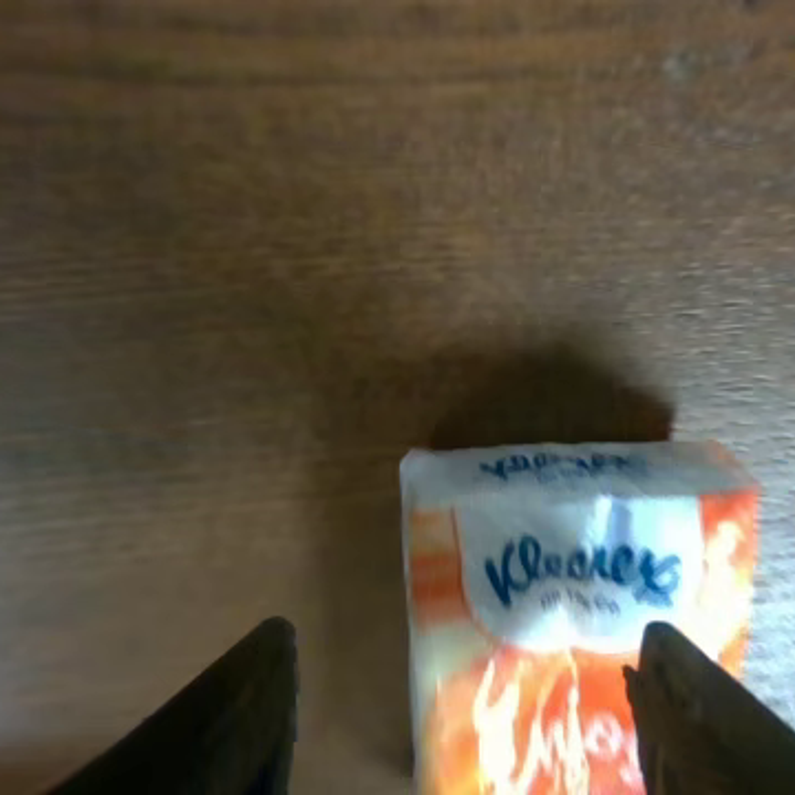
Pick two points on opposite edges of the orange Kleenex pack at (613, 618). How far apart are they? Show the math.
True span ≈ 4.8 cm
Edge pixels: (411, 622), (747, 616)
Apparent span = sqrt((747 - 411)^2 + (622 - 616)^2) = 336 px
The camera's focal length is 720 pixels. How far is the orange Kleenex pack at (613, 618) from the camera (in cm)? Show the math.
Distance = focal length * true span / apparent span = 720 * 4.8 / 336 = 10.3 cm
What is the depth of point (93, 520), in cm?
11.8
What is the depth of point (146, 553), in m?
0.120
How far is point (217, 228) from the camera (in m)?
0.109
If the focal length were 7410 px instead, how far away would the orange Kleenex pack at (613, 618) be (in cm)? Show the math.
Distance = focal length * true span / apparent span = 7410 * 4.8 / 336 = 105.9 cm
